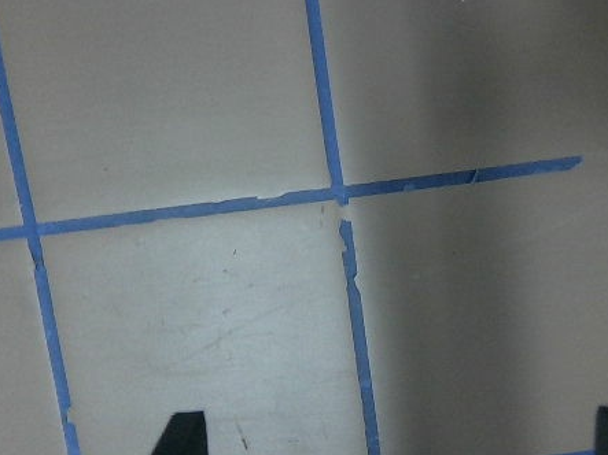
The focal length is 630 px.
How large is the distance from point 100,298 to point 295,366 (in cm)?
15.9

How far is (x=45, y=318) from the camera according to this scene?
0.510 meters

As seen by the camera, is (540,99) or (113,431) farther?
(113,431)

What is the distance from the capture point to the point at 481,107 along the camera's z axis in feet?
1.504

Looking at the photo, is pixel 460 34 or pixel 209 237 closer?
pixel 460 34

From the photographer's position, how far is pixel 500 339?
1.594ft

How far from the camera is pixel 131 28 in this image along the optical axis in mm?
469

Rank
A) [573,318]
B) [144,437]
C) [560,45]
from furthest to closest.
[144,437] > [573,318] > [560,45]

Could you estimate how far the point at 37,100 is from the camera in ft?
1.586

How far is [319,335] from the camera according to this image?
0.496 meters

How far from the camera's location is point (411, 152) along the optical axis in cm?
46.8

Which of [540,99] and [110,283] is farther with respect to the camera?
[110,283]

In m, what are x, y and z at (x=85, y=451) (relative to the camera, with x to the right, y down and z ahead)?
(-0.172, 0.177, 0.526)

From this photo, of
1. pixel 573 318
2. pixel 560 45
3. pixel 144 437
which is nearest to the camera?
pixel 560 45

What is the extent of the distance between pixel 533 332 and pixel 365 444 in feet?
0.518

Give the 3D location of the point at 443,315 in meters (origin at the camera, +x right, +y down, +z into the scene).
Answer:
(0.108, 0.068, 0.486)

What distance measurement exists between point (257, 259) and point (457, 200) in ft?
0.520

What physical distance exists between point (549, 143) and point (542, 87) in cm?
4.2

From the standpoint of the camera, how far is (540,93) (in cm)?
45.4

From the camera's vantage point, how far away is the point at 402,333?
491mm

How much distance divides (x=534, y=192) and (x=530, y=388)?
15.4 cm

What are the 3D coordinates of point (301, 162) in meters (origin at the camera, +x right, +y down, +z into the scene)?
(-0.002, -0.049, 0.475)

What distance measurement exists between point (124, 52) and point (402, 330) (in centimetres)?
29.6
